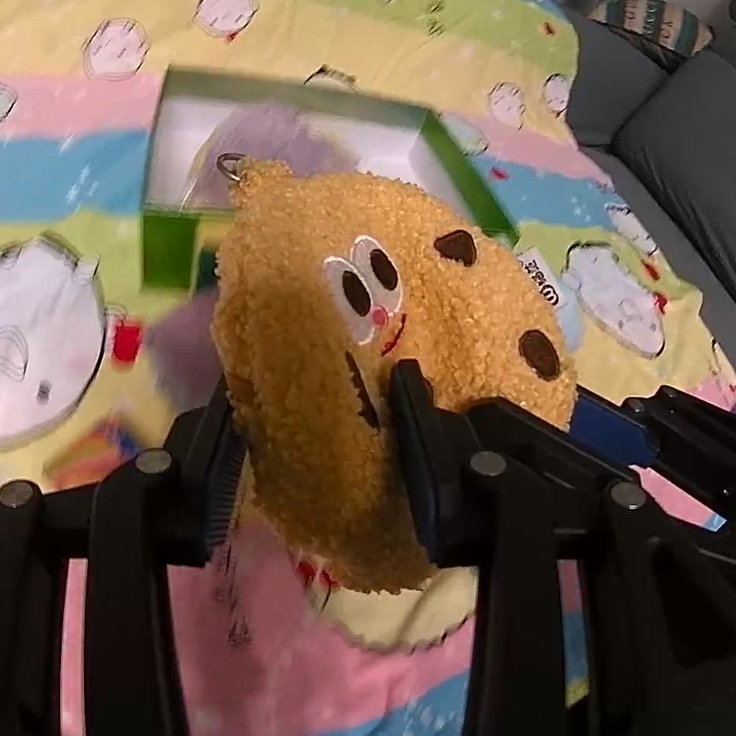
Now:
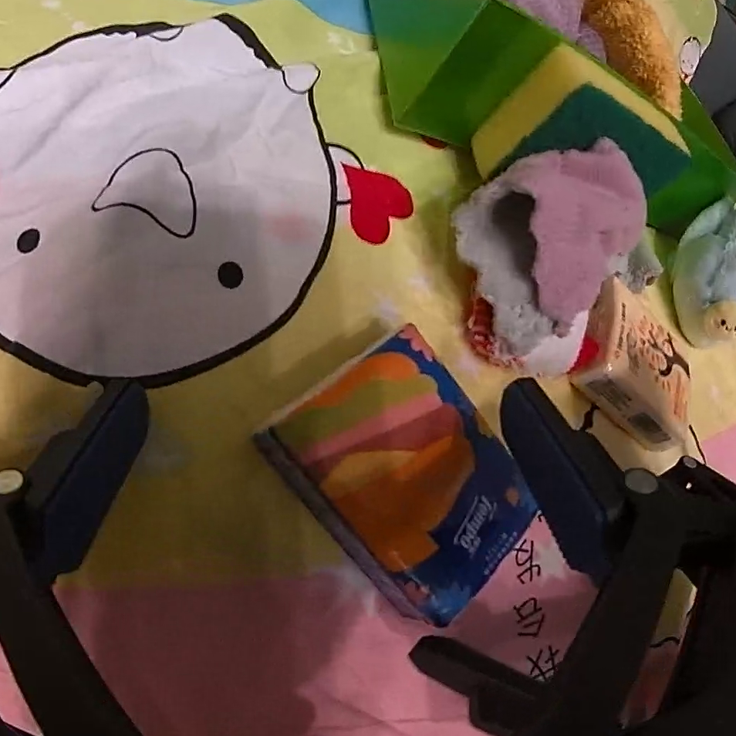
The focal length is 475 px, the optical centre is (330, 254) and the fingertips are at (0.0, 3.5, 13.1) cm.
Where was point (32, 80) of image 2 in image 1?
out of view
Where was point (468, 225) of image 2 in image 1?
[155, 351]
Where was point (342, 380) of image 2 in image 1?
[75, 439]
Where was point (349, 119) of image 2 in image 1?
[122, 284]
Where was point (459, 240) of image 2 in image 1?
[154, 360]
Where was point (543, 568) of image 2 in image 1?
[238, 568]
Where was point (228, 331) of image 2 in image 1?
[42, 420]
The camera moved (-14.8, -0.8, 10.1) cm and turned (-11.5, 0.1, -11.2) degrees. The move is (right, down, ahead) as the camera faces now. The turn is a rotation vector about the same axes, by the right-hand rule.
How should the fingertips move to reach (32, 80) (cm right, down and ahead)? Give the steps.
Same point in image 1: out of view, so can't triangulate
Depth ~ 13.5 cm
Right of the camera ~ -10.5 cm
Down from the camera ~ -6.1 cm
Offset = (right, down, depth) - fingertips = (-10.5, -6.1, 13.5) - (0.0, 3.5, 13.1) = (-10.5, -9.6, 0.4) cm
Would the fingertips close on that exact spot? no
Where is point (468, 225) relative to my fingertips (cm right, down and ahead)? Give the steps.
Same point in image 1: (155, 351)
Lens distortion: too large to triangulate
Depth ~ 14.8 cm
Right of the camera = (x - centre x) * depth / focal length = (468 - 330) * 14.8 / 475 = 4.3 cm
Down from the camera = (y - centre y) * depth / focal length = (225 - 254) * 14.8 / 475 = -0.9 cm
Offset = (right, down, depth) - fingertips = (4.3, -0.9, 14.8) - (0.0, 3.5, 13.1) = (4.3, -4.4, 1.7) cm
Would the fingertips close on that exact spot? no
